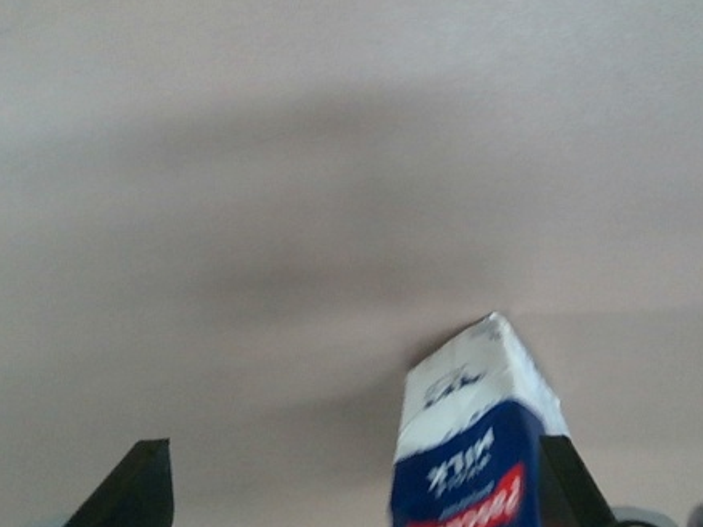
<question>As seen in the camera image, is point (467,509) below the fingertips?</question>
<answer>Yep</answer>
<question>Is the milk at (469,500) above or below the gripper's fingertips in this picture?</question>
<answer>Below</answer>
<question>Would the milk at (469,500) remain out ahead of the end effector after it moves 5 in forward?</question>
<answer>Nope</answer>
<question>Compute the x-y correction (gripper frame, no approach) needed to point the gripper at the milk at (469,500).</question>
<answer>Right: 1.6 in, then down: 2.3 in</answer>
